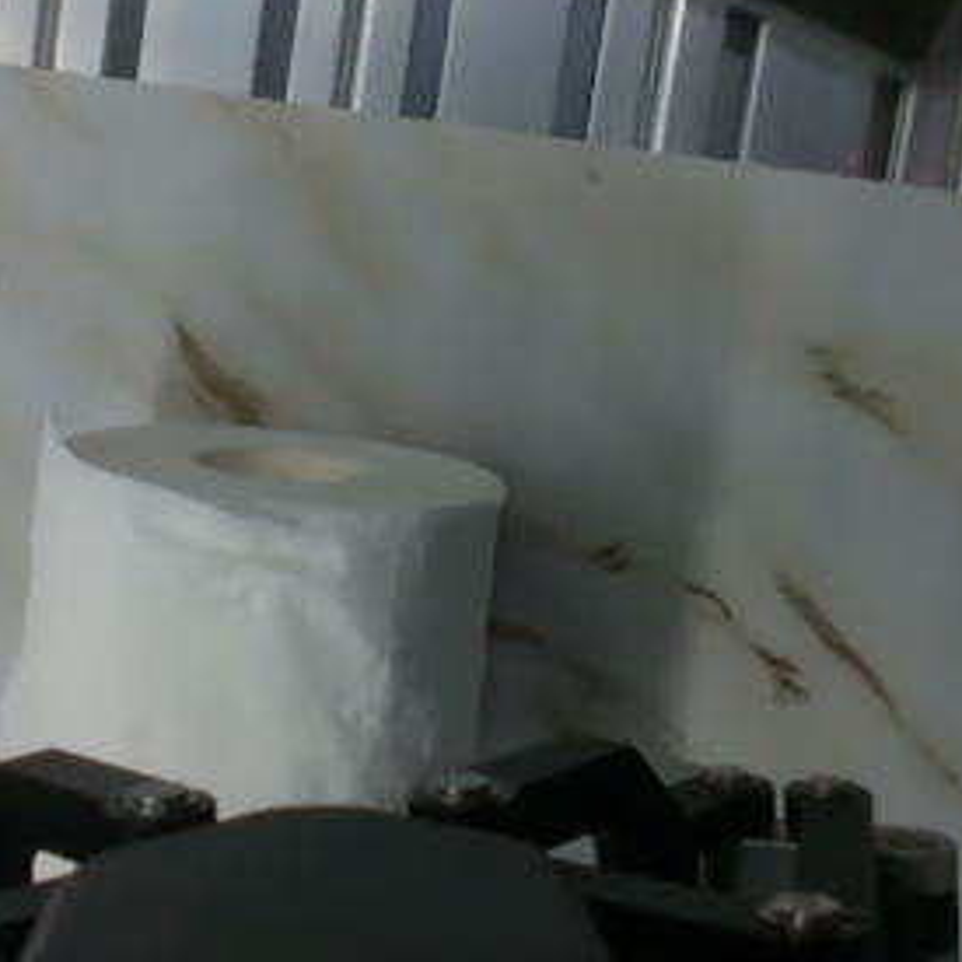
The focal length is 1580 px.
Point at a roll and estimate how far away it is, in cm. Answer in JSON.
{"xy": [264, 561], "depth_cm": 32.2}
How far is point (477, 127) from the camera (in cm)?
41.2
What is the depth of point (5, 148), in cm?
41.6
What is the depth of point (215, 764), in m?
0.327
